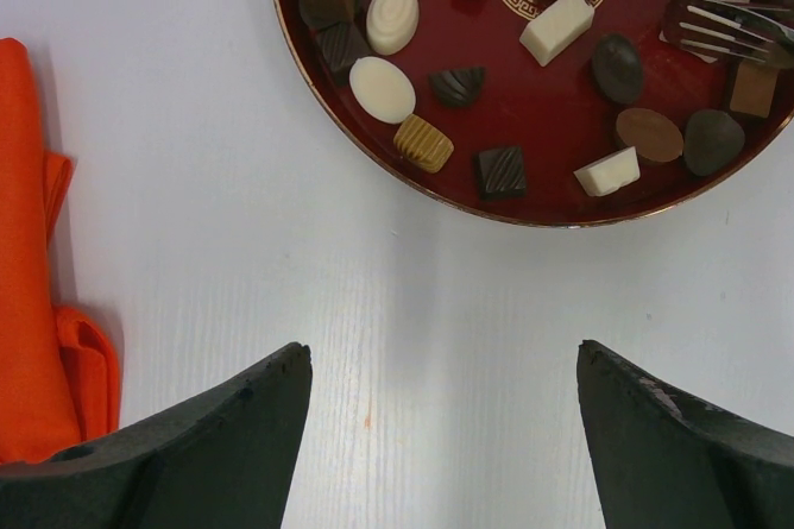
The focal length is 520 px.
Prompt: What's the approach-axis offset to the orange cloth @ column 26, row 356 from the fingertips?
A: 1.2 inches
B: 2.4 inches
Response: B

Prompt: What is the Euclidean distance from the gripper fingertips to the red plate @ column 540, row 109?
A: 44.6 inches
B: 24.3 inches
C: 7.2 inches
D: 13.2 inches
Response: C

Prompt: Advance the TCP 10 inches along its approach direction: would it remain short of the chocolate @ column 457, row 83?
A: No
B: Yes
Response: A

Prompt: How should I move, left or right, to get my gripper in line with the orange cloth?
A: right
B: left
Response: B

